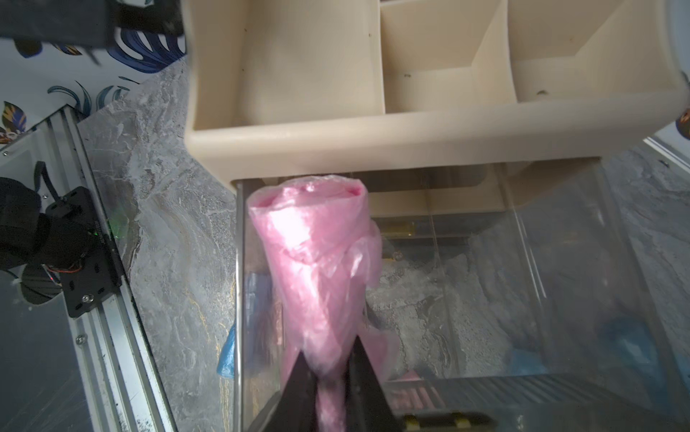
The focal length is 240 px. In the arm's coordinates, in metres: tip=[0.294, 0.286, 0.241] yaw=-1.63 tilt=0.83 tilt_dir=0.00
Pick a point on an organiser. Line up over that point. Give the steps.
Organiser: at (373, 141)
Where the gripper would land: (335, 349)
Error right in the picture ≈ 0.016 m
Error up in the picture ≈ 0.077 m
Picture right, in the arm's axes = (cos(yaw), sin(yaw)) = (cos(-1.63), sin(-1.63)) = (-0.059, -0.998)
Picture up, in the arm's axes = (-sin(yaw), cos(yaw)) = (0.998, -0.059)
Move = error right * picture right + error up * picture up = 0.016 * (-0.059, -0.998) + 0.077 * (0.998, -0.059) = (0.076, -0.021) m
New position = tip + move = (0.294, 0.286) + (0.076, -0.021) = (0.370, 0.265) m
Distance to move = sqrt(0.076^2 + (-0.021)^2) = 0.079 m
Lined up before the move (within 0.02 m)? 0.079 >= 0.02, so no
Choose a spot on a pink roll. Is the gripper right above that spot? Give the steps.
Pink roll: at (317, 261)
Where the gripper would land: (335, 349)
Error right in the picture ≈ -0.005 m
Error up in the picture ≈ 0.027 m
Picture right, in the arm's axes = (cos(yaw), sin(yaw)) = (cos(-1.63), sin(-1.63)) = (-0.059, -0.998)
Picture up, in the arm's axes = (-sin(yaw), cos(yaw)) = (0.998, -0.059)
Move = error right * picture right + error up * picture up = -0.005 * (-0.059, -0.998) + 0.027 * (0.998, -0.059) = (0.027, 0.003) m
New position = tip + move = (0.294, 0.286) + (0.027, 0.003) = (0.321, 0.289) m
Distance to move = sqrt(0.027^2 + 0.003^2) = 0.027 m
Lined up (within 0.02 m)? 0.027 >= 0.02, so no
